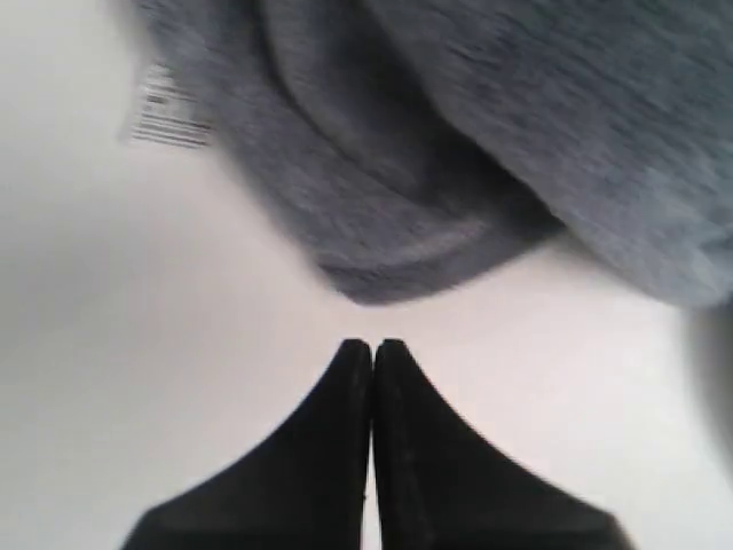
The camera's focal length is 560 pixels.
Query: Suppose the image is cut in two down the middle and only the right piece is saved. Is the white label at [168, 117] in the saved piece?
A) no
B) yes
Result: A
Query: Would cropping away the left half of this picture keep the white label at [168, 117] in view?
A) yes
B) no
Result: B
